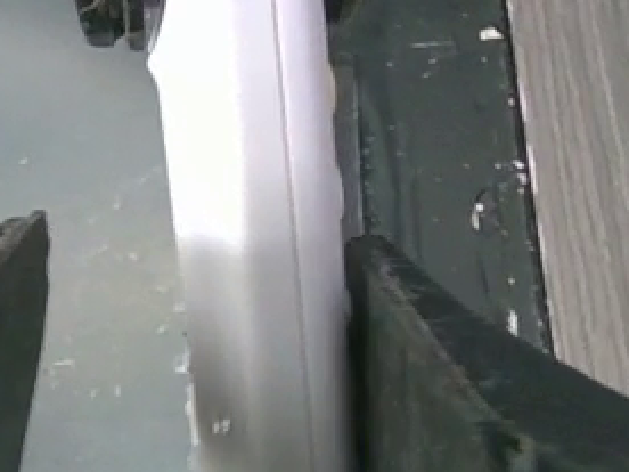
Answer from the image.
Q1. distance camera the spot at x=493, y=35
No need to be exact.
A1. Approx. 36 centimetres

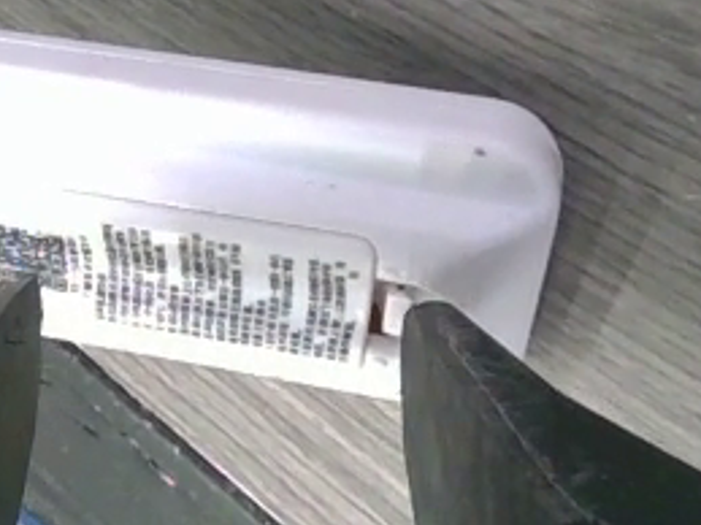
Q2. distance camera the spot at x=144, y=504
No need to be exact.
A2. Approx. 26 centimetres

